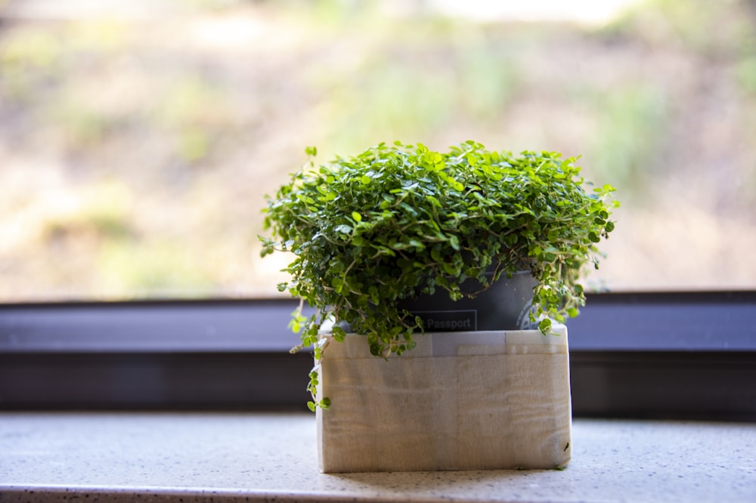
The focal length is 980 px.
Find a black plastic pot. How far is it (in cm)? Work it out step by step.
Pixel: (479, 308)
Edges: (401, 307), (532, 299)
Span in the image = √((532 - 401)² + (307 - 299)²) = 131 px
Actual span ≈ 6.7 cm
Depth = focal length × actual span / span in the image = 980 × 6.7 / 131 = 50.1 cm
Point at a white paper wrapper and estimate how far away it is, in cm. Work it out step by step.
Pixel: (447, 402)
Edges: (316, 414), (568, 393)
Span in the image = √((568 - 316)² + (414 - 393)²) = 253 px
Actual span ≈ 12.7 cm
Depth = focal length × actual span / span in the image = 980 × 12.7 / 253 = 49.2 cm
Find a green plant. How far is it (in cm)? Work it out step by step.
Pixel: (430, 235)
Edges: (264, 253), (615, 205)
Span in the image = √((615 - 264)² + (253 - 205)²) = 354 px
Actual span ≈ 17.4 cm
Depth = focal length × actual span / span in the image = 980 × 17.4 / 354 = 48.2 cm
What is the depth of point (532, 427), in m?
0.490
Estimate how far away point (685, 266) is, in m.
0.656
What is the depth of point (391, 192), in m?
0.475
